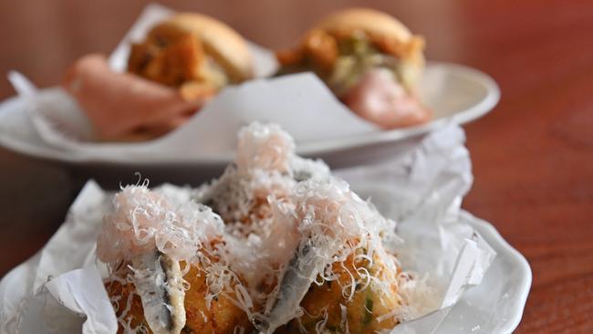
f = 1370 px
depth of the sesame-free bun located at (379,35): 0.707 metres
